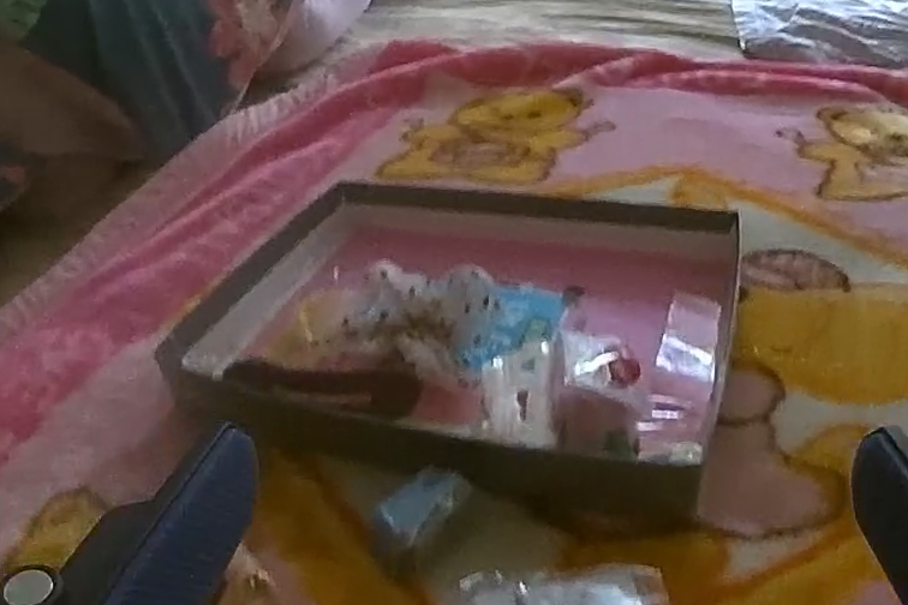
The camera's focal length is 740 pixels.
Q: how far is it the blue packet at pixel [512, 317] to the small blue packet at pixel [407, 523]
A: roughly 7.0 in
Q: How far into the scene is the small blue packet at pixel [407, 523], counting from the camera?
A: About 11.2 in from the camera.
